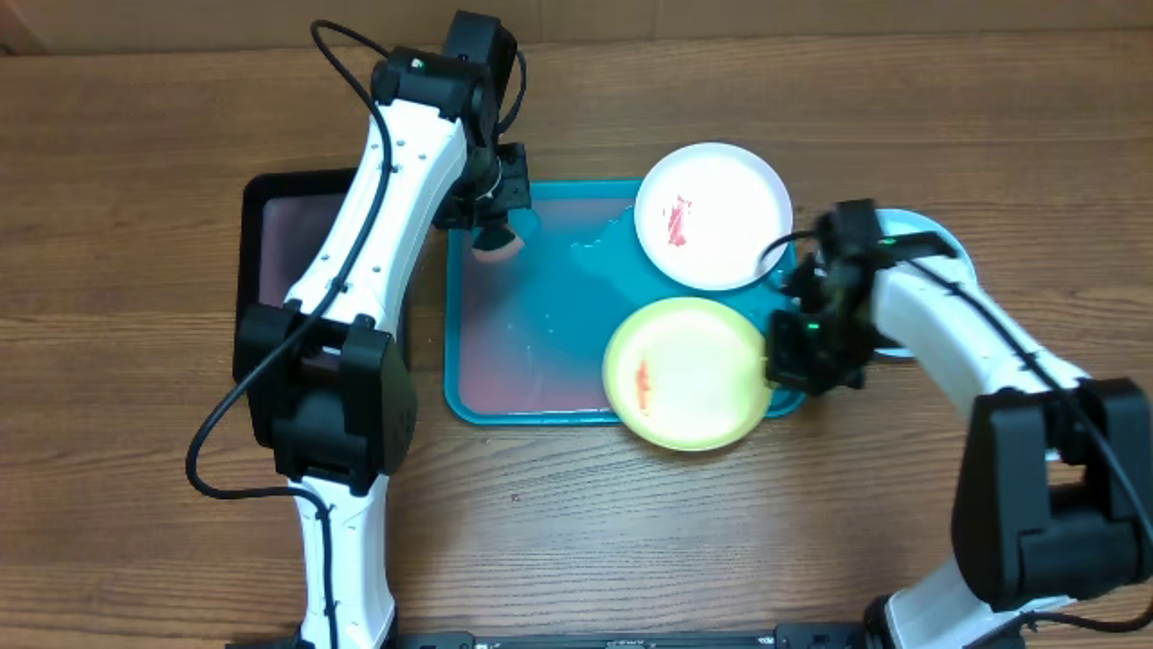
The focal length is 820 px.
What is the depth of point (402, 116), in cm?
57.6
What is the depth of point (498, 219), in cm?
78.2
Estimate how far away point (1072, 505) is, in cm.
47.0
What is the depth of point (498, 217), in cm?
78.3
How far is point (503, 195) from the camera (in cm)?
76.6
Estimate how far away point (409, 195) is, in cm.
54.8
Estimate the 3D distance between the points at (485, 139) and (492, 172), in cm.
8.6
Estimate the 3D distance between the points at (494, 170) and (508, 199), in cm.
4.4
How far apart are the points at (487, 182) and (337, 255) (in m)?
0.231
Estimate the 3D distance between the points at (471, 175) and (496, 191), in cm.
5.7
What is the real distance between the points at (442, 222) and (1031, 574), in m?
0.544
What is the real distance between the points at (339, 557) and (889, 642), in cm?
45.2
